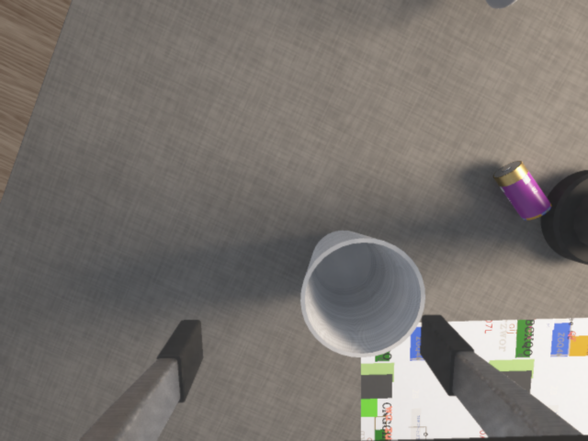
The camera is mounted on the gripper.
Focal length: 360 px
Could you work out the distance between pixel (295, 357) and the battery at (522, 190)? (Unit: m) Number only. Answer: 0.268
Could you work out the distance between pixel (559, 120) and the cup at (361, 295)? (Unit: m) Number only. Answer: 0.247
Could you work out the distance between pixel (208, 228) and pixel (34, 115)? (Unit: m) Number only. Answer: 0.191
